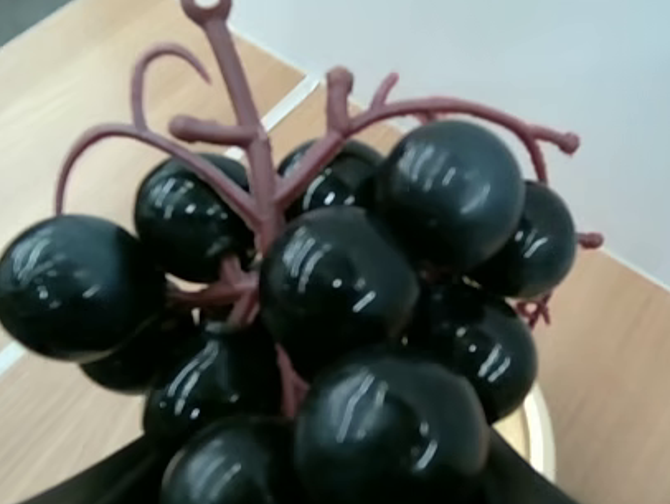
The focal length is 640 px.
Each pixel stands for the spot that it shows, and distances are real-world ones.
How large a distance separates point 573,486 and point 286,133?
0.305 m

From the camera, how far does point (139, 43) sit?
21.05 inches

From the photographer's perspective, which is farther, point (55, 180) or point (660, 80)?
point (55, 180)

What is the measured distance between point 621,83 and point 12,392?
0.377 m

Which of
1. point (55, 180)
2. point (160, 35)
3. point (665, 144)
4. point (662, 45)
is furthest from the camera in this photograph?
point (160, 35)

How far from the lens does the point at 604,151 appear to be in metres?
0.342

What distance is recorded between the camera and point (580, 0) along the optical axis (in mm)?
287

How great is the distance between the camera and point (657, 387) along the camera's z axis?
35.6 cm

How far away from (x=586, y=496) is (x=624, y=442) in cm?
3.9

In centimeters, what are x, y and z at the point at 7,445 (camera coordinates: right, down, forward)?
(-18.2, 10.8, 37.4)

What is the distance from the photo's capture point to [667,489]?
327 mm

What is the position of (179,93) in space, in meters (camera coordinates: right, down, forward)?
(-0.118, -0.121, 0.504)

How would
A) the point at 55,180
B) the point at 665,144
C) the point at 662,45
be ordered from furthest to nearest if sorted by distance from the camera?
the point at 55,180 → the point at 665,144 → the point at 662,45

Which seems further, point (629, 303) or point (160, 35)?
point (160, 35)

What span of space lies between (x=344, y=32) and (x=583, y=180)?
18.6cm

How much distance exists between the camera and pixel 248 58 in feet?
1.688

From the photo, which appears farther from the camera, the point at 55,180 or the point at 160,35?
the point at 160,35

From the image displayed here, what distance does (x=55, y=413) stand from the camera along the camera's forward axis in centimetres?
38.1

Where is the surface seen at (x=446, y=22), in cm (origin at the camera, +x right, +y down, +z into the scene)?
(6.3, -12.9, 35.8)

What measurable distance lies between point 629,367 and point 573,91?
0.165 m

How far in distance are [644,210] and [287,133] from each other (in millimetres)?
252

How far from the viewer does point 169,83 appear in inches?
20.06

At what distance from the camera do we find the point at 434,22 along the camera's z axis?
36.4 cm
